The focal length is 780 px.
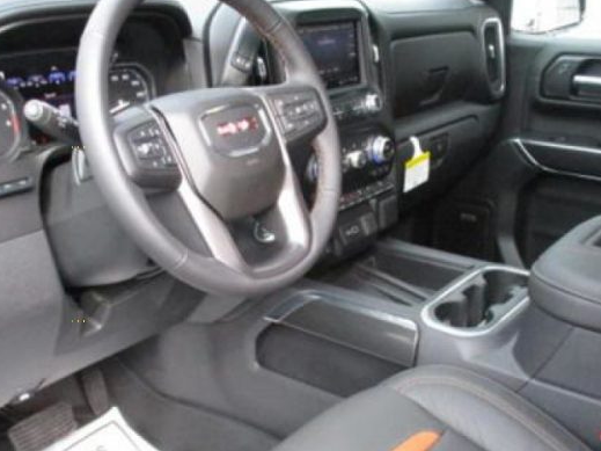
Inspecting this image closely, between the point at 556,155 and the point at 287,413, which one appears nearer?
the point at 287,413

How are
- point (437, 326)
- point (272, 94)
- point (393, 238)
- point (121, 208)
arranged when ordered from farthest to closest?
point (393, 238) → point (437, 326) → point (272, 94) → point (121, 208)

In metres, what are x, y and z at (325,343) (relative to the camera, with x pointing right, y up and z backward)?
(0.05, -0.21, -1.41)

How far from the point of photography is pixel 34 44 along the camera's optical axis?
1.10m

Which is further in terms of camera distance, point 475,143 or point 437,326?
point 475,143

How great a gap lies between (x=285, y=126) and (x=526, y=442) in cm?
52

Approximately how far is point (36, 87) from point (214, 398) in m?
0.72

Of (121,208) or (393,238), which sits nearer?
(121,208)

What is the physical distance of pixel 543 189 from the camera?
7.04 feet

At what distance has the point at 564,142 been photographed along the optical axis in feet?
6.81

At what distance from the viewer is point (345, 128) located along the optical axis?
154cm

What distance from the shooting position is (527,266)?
2196 millimetres

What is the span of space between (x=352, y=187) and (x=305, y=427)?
0.68 m

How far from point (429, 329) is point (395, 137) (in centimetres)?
54

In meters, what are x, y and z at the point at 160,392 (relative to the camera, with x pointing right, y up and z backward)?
(-0.29, -0.35, -1.63)

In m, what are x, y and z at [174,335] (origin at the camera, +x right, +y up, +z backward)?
(-0.26, -0.22, -1.58)

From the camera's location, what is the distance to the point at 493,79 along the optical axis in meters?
2.11

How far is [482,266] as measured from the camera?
1.60 meters

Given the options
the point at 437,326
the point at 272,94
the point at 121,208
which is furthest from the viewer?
the point at 437,326

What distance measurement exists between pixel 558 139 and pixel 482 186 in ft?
0.82

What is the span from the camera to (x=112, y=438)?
1.48 m

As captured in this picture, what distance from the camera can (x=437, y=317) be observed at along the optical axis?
1370 millimetres

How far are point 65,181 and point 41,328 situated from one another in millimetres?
213
